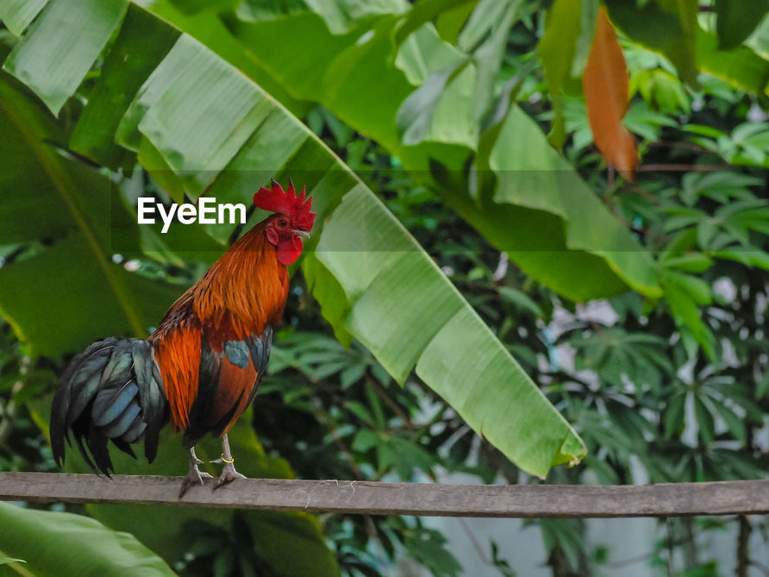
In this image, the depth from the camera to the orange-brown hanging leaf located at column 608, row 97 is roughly 128.5 cm.
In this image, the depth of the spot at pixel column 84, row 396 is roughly 157.5 cm.
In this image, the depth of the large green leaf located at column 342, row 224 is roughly 216.6 cm.
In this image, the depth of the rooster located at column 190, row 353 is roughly 159.0 cm.
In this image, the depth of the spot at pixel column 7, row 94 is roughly 253.7 cm.
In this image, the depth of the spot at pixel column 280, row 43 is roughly 260.7 cm.
